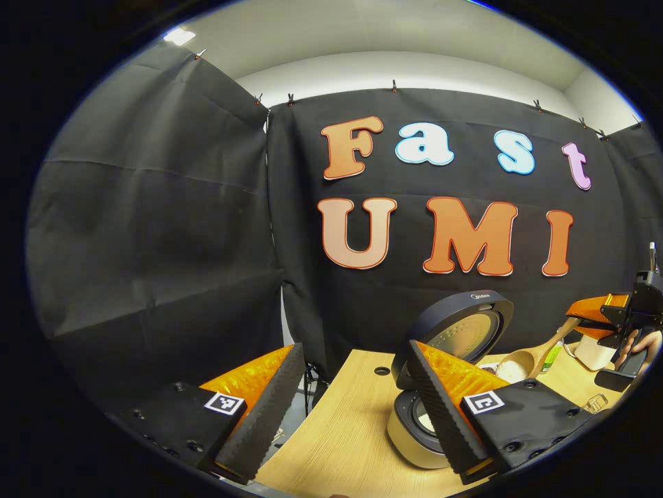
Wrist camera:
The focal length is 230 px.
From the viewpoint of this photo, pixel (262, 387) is 0.089 m away.
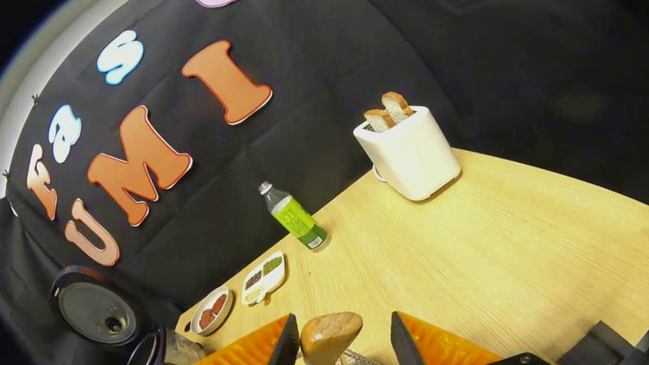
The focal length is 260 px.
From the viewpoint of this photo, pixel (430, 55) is 0.695 m away.
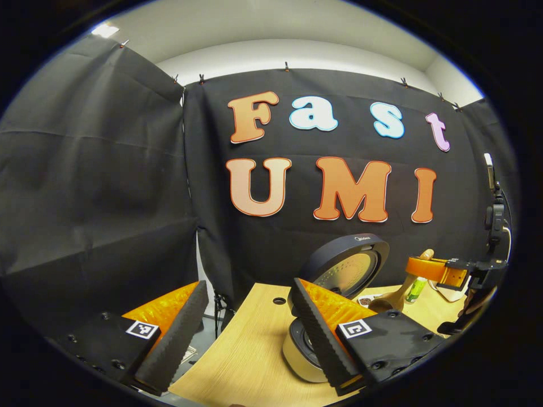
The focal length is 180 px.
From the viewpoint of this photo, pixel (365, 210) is 0.783 m away.
